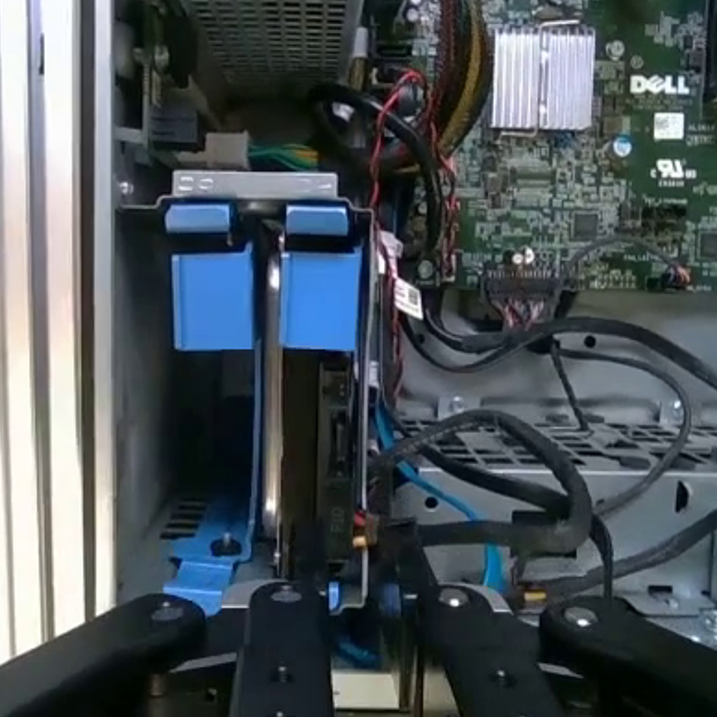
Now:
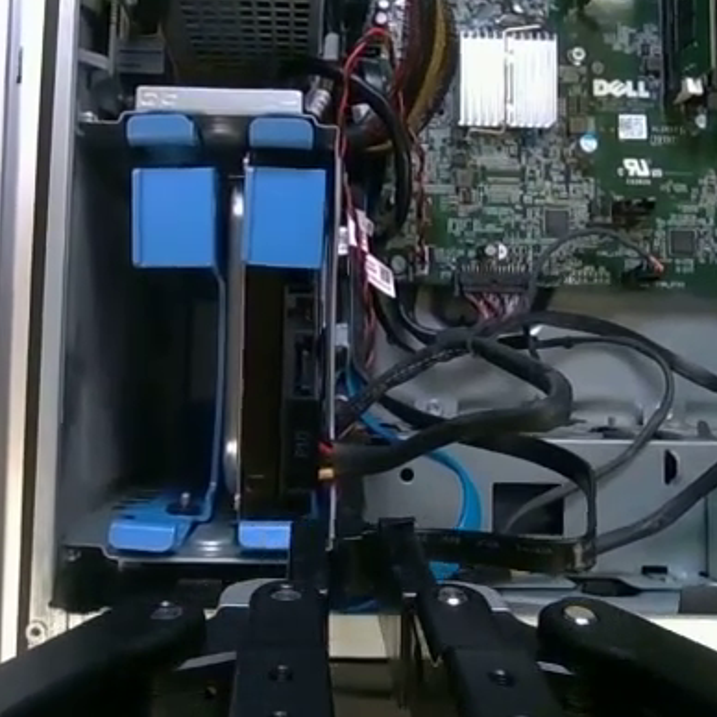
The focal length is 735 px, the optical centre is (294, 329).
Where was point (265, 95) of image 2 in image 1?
[300, 178]
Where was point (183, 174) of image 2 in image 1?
[221, 259]
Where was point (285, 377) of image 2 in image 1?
[320, 450]
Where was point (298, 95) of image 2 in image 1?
[333, 175]
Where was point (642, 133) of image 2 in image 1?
[678, 133]
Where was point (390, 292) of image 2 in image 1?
[418, 313]
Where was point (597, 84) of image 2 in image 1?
[635, 80]
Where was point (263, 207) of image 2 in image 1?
[299, 293]
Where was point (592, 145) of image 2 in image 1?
[625, 148]
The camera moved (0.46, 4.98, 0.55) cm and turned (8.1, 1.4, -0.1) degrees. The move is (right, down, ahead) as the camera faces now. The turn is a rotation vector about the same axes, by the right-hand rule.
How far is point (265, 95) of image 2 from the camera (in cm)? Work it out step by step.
Match in image 1: (300, 178)
Lens distortion: small
With the camera's turn undone = (300, 178) rotated by (-8.1, -1.4, 0.1) degrees = (282, 284)
Disparity in y = 284 - 95 = 189 px
Pixels from centre = 284 - 329 = -45 px
Depth = (focal length · move down - pixels from centre · move ahead) / disparity = (735 · 4.98 - (-45) · 0.55) / 189 = (3660.3 - (-24.75)) / 189 = 3685.05 / 189 = 19.5 cm
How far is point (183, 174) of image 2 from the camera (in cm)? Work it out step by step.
Match in image 1: (221, 259)
Lens distortion: small
With the camera's turn undone = (221, 259) rotated by (-8.1, -1.4, 0.1) degrees = (203, 363)
Disparity in y = 363 - 174 = 189 px
Pixels from centre = 363 - 329 = 34 px
Depth = (focal length · move down - pixels from centre · move ahead) / disparity = (735 · 4.98 - 34 · 0.55) / 189 = (3660.3 - 18.7) / 189 = 3641.6 / 189 = 19.3 cm
